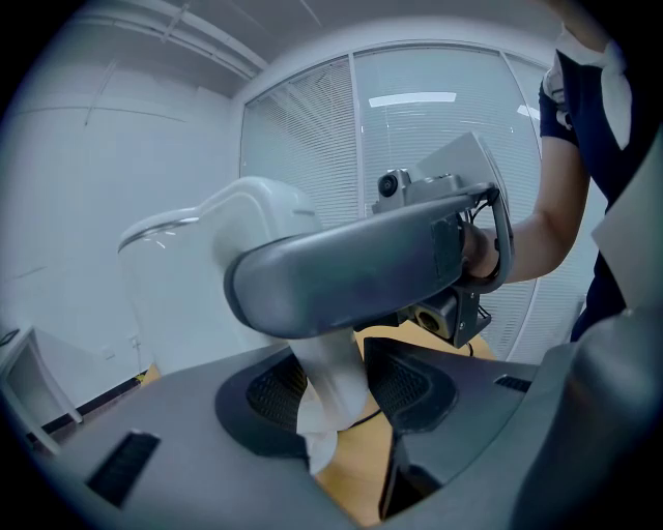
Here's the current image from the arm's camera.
**Question:** does the point at x=312, y=148 exceed 200 cm in distance from the camera
Reply YES or NO.
**Answer:** NO.

**Question:** Tell me the distance between the point at x=238, y=149 and the point at x=381, y=137. I need it in centimetres.
**Answer:** Approximately 133.4 cm.

**Question:** For the point at x=238, y=149 and the point at x=311, y=159, how much farther from the camera is the first in centimetres?
**Answer:** Something like 27.7 cm.

**Question:** depth from camera for the point at x=293, y=380
I need it in centimetres.
**Answer:** The point at x=293, y=380 sits about 7.2 cm away.

**Question:** Camera-to-point at x=381, y=137 range in centimetres?
**Answer:** 68.8 cm.

**Question:** Find the distance between the point at x=317, y=137 and the camera. I need it in centimetres.
**Answer:** 83.8 cm.

**Question:** How far are the point at x=293, y=380 and the point at x=312, y=148 from each other in centimetres?
**Answer:** Estimated: 114.8 cm.

**Question:** distance from camera to the point at x=207, y=181 in centimetres?
**Answer:** It's roughly 105.5 cm from the lens.

